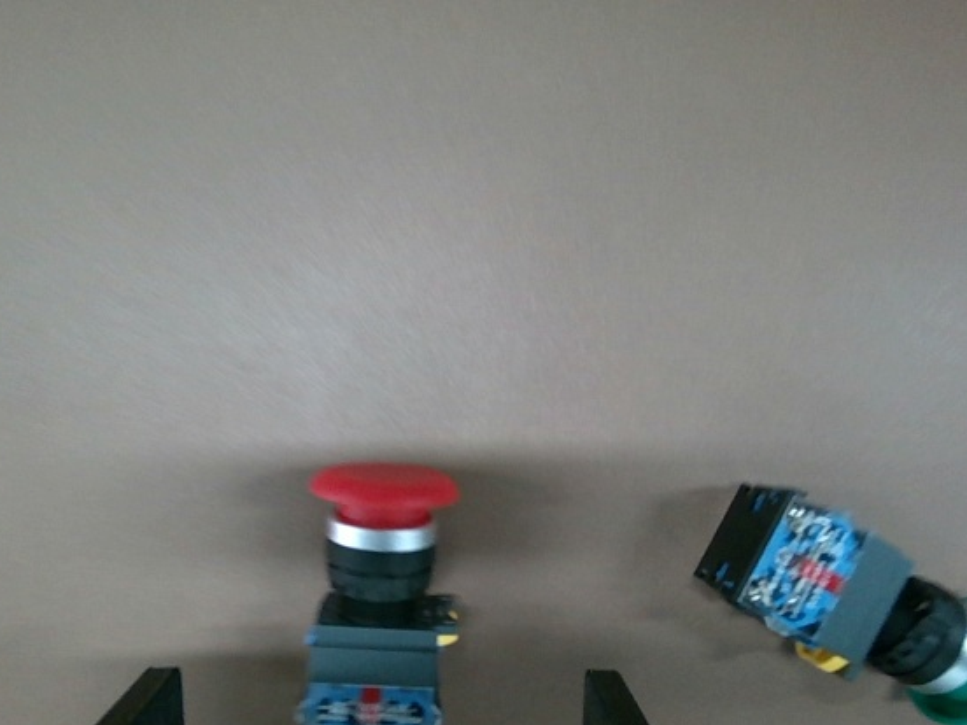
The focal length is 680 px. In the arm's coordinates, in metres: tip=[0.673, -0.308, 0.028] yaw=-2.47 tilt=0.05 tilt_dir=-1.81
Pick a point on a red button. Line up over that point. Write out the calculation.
Red button: at (374, 580)
Going straight down, the gripper lands at: (385, 671)
Offset right in the picture ≈ -0.003 m
Offset up in the picture ≈ 0.024 m
Picture right, in the arm's axes = (cos(yaw), sin(yaw)) = (cos(-2.47), sin(-2.47)) = (-0.783, -0.622)
Picture up, in the arm's axes = (-sin(yaw), cos(yaw)) = (0.622, -0.783)
Move = offset right × picture right + offset up × picture up = -0.003 × (-0.783, -0.622) + 0.024 × (0.622, -0.783) = (0.017, -0.017) m
Goal = tip + move = (0.673, -0.308) + (0.017, -0.017) = (0.690, -0.325) m
Distance to move = √(0.017² + (-0.017)²) = 0.024 m
Already lined up (within 0.02 m)? 0.024 ≥ 0.02, so no
